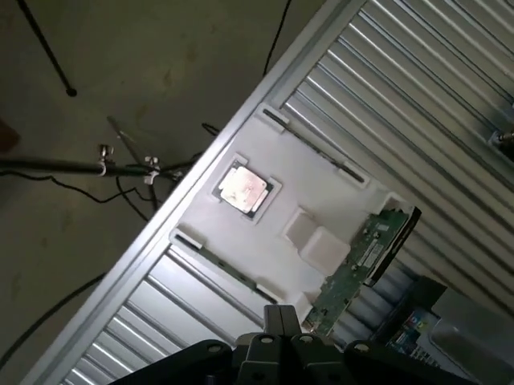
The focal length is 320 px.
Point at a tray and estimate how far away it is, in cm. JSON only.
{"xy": [305, 193], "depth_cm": 36.4}
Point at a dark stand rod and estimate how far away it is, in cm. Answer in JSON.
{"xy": [48, 166], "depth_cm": 37.9}
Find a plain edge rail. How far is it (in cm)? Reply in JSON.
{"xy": [300, 58], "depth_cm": 36.9}
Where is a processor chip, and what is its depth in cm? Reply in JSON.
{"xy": [242, 188], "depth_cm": 34.9}
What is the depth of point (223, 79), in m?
1.192
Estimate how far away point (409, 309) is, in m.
0.364
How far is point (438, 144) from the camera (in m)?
0.378
